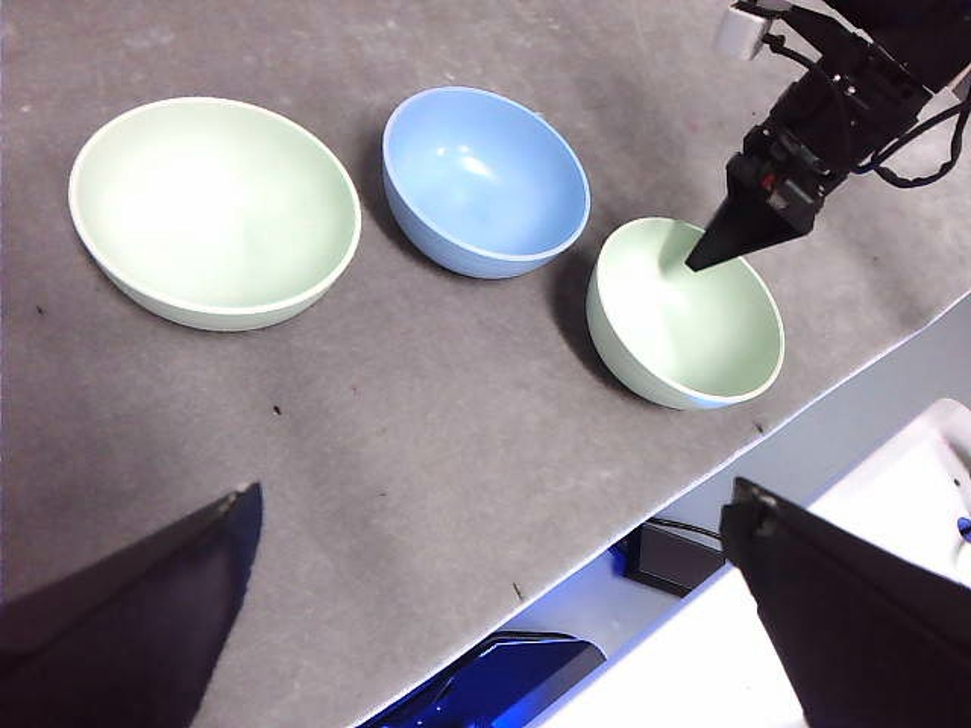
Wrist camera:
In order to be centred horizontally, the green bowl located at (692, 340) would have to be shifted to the left.
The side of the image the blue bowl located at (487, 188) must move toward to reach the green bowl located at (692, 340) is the right.
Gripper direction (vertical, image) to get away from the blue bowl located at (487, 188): down.
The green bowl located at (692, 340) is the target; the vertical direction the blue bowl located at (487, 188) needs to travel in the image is down.
